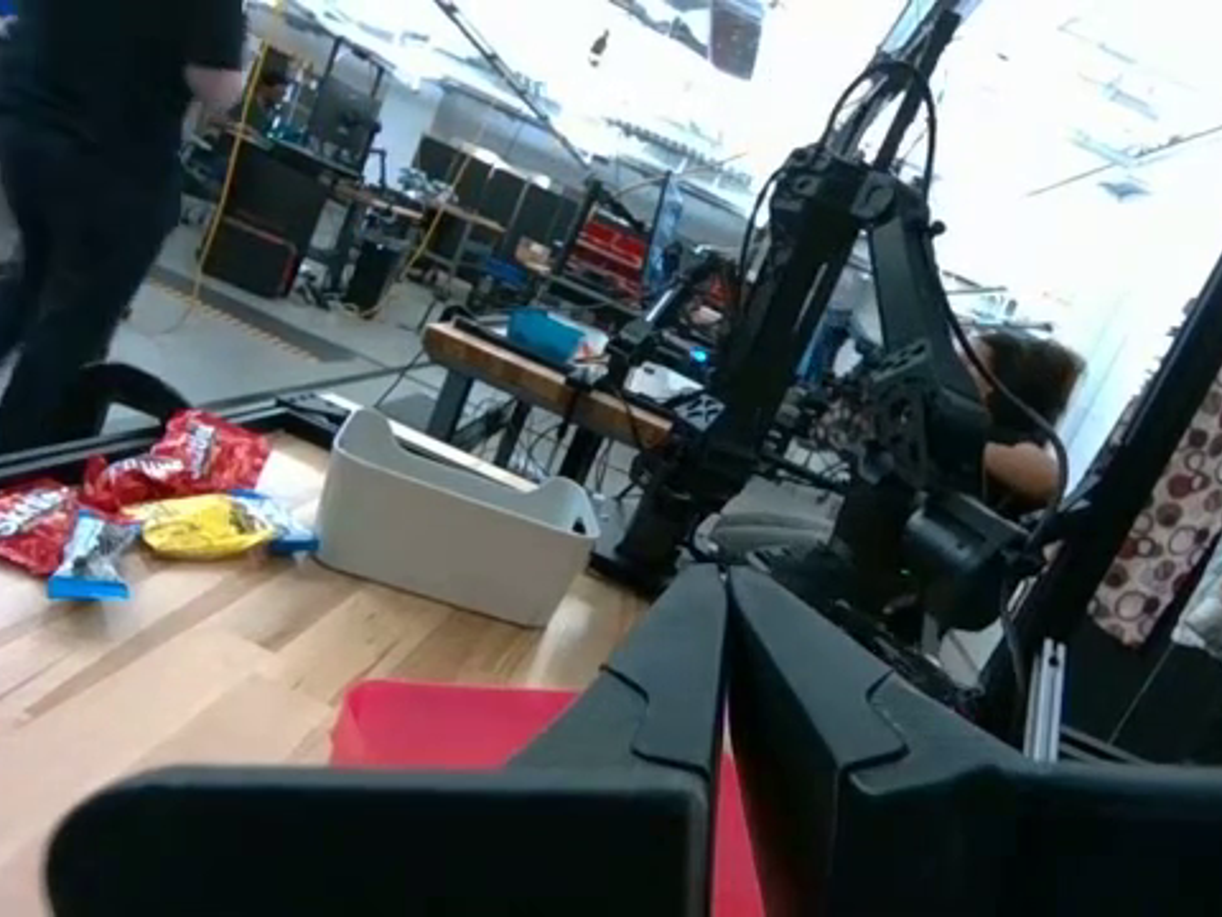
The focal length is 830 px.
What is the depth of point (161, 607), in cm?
44.0
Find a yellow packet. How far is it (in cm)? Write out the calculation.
Pixel: (204, 526)
Opposite edges: (141, 535), (263, 520)
Apparent size = sqrt((263 - 141)^2 + (535 - 520)^2) = 123 px
Physical size: about 7.7 cm
Depth = focal length * physical size / apparent size = 830 * 7.7 / 123 = 52.0 cm
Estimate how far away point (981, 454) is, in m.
0.58
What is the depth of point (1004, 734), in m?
0.76
